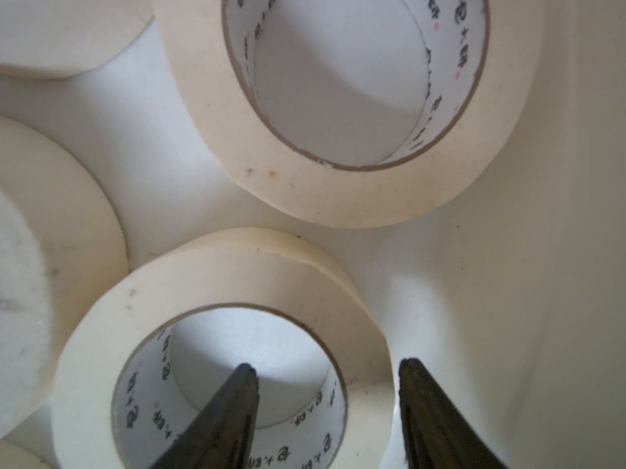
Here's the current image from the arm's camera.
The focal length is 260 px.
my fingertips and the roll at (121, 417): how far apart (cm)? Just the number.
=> 7.1
